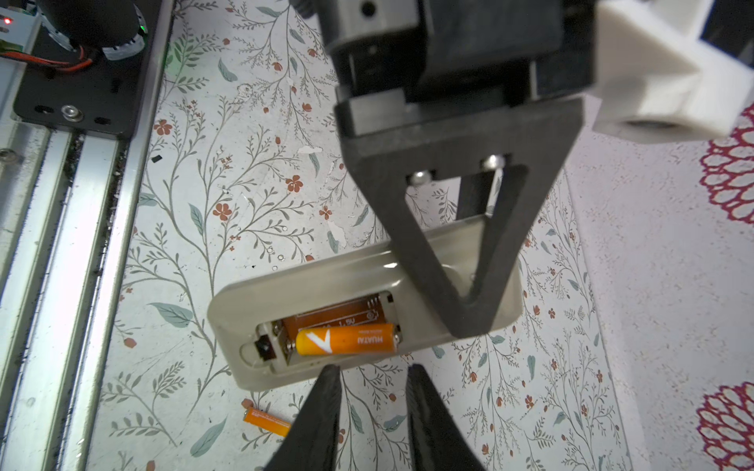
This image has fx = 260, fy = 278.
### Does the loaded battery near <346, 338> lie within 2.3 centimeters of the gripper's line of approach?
Yes

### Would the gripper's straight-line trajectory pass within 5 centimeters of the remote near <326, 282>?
Yes

